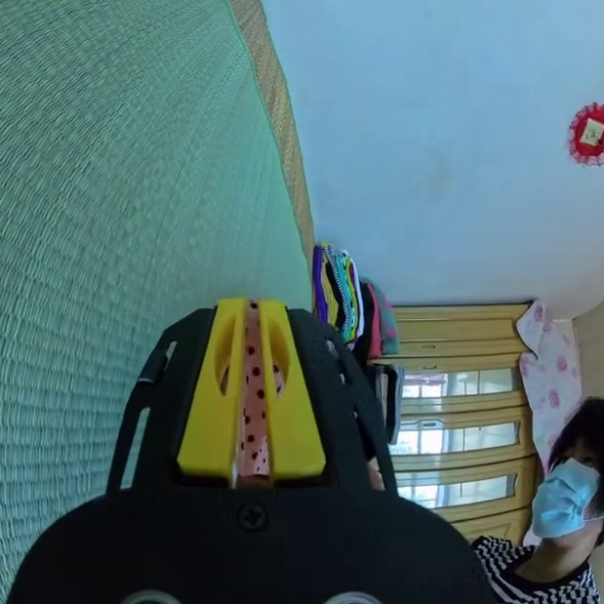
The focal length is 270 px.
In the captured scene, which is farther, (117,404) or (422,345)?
(422,345)

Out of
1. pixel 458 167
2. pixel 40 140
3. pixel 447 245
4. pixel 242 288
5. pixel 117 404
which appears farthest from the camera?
pixel 447 245

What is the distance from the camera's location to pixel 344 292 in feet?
4.233

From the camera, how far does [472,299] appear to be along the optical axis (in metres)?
2.081

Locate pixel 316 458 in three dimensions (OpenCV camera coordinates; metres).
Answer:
(0.005, 0.040, 0.065)

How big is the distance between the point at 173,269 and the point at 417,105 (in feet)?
3.173

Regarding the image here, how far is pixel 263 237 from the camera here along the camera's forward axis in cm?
49.5

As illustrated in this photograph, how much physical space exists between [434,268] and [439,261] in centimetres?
9.3

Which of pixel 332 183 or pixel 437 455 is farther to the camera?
pixel 437 455

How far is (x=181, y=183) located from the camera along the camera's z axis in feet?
0.758

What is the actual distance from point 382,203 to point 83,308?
1296mm

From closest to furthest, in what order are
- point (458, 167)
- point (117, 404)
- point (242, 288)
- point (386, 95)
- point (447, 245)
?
point (117, 404), point (242, 288), point (386, 95), point (458, 167), point (447, 245)

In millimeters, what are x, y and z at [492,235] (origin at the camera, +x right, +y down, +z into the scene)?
(1086, -370, 1352)

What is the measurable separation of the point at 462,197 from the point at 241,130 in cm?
114.7

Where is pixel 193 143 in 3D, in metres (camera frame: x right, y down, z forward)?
(-0.108, -0.169, 0.248)

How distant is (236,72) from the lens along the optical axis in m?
0.352

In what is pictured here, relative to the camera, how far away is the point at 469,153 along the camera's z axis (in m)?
0.903

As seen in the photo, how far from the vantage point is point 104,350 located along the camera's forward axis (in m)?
0.142

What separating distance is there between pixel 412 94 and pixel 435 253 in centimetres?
101.5

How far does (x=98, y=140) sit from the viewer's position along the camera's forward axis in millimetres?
128

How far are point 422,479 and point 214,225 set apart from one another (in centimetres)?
231.7

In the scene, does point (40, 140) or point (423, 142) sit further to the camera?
point (423, 142)

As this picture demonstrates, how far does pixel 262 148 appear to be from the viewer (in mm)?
492
